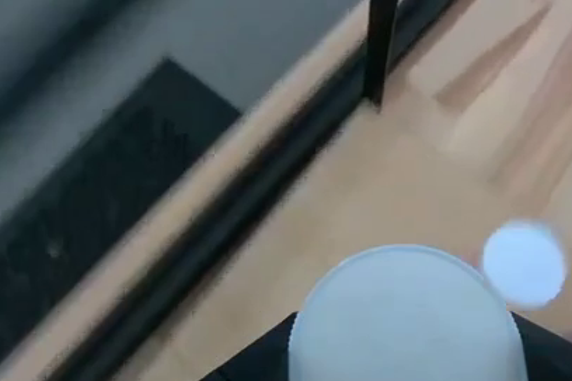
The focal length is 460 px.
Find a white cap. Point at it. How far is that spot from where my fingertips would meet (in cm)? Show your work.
Where the fingertips would meet: pixel (395, 333), depth ≈ 11.0 cm
White cap: pixel (522, 262), depth ≈ 14.0 cm
Ahead = object depth - fingertip depth = 14.0 - 11.0 = 3.0 cm
Right of the fingertips ≈ 4.2 cm
Down from the fingertips ≈ -1.6 cm
Distance = √(ahead² + right² + down²) = √(3.0² + 4.2² + (-1.6)²) = 5.4 cm
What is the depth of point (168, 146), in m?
0.556
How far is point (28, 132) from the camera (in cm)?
75.0
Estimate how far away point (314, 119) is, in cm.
24.1
